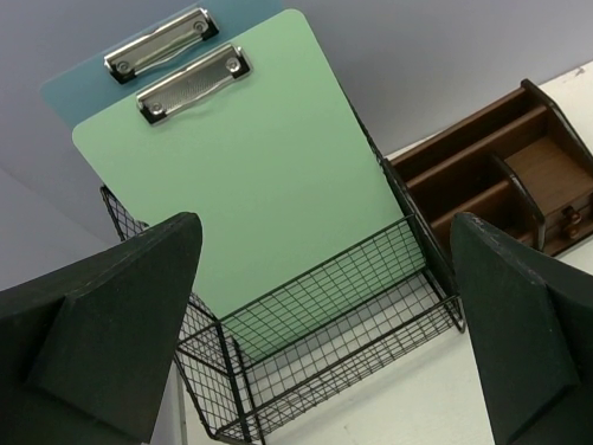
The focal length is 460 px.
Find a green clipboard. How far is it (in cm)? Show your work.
Location: (269, 159)
Endpoints: (147, 222), (351, 109)
Apparent size = √((351 − 147)² + (222 − 109)²) = 233 px
Actual size ≈ 20.5 cm
Distance from the camera = focal length × actual size ÷ apparent size = 460 × 20.5 ÷ 233 = 40.5 cm
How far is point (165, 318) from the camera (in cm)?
12.2
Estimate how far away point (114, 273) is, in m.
0.095
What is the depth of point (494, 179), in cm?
49.0
